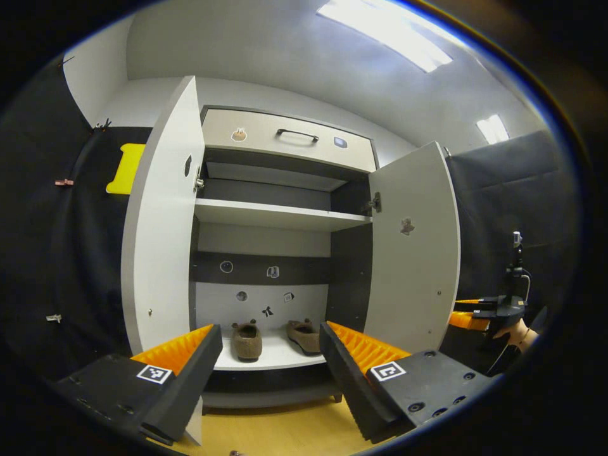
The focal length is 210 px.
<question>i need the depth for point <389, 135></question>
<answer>86.2 in</answer>
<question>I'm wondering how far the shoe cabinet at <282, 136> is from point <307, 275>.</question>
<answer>21.6 in</answer>
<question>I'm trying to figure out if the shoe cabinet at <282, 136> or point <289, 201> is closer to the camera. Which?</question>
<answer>the shoe cabinet at <282, 136></answer>
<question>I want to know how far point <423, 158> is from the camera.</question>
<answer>15.2 in</answer>
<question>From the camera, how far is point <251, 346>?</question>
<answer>16.6 in</answer>
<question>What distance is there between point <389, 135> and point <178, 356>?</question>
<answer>111.1 in</answer>
